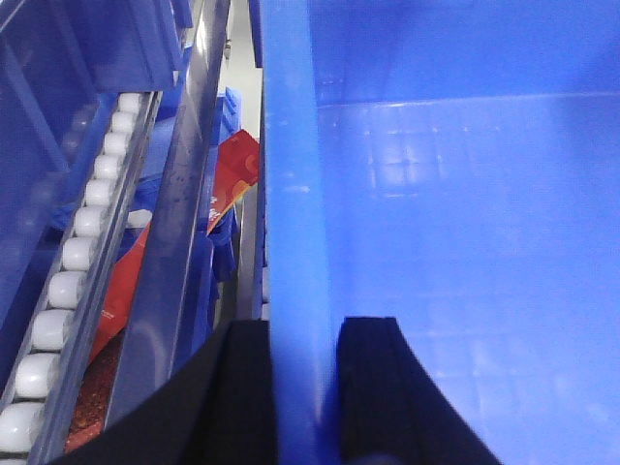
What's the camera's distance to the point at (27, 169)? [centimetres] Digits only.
39.1
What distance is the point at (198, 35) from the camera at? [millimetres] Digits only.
541
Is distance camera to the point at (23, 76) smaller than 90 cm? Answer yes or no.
yes
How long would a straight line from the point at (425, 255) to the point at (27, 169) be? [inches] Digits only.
12.5
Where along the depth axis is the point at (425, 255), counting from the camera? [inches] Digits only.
11.0
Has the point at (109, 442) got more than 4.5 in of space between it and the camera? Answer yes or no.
no
